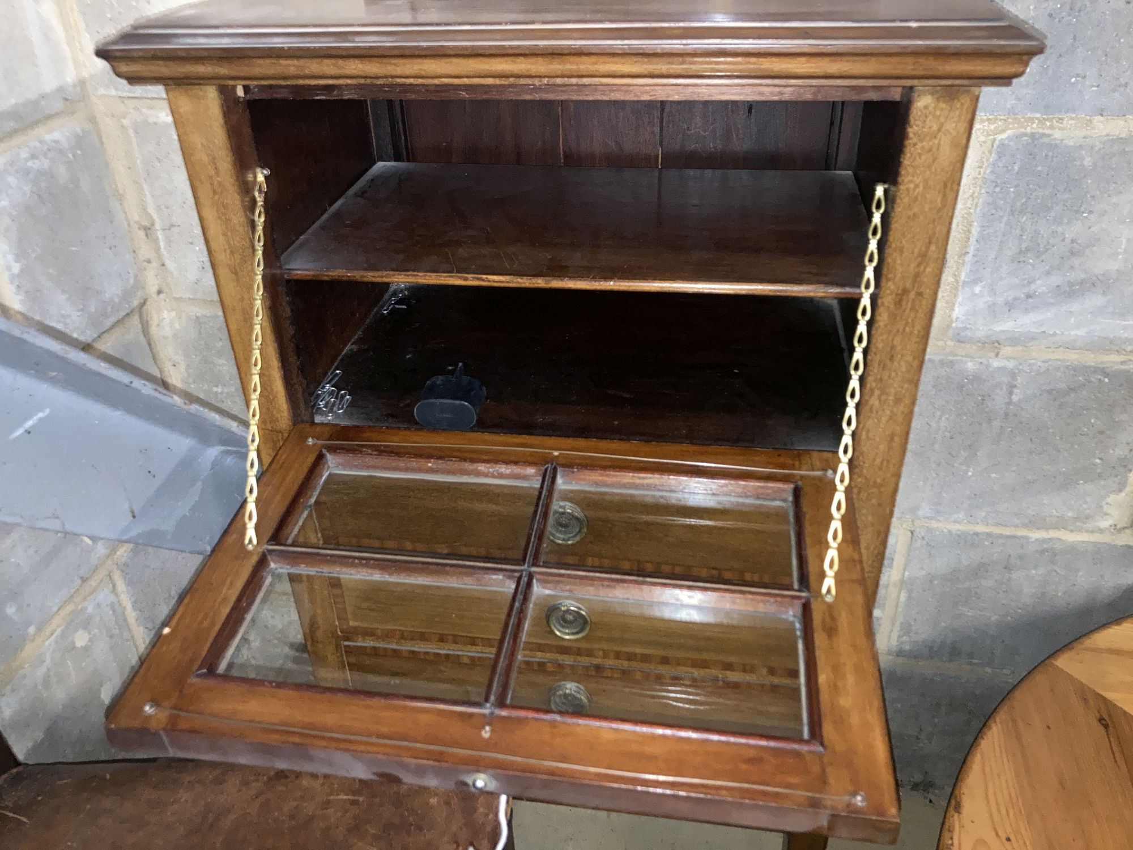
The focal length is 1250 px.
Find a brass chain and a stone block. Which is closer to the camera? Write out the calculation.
Brass chain: pixel (853, 396), depth ~ 99.3 cm
Stone block: pixel (170, 204), depth ~ 128.5 cm
Depths: 99.3 < 128.5
Answer: brass chain
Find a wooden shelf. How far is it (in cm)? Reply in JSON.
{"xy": [591, 230], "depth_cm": 110.0}
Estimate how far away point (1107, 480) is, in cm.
125.0
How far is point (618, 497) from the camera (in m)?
1.05
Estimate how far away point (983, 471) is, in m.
1.28
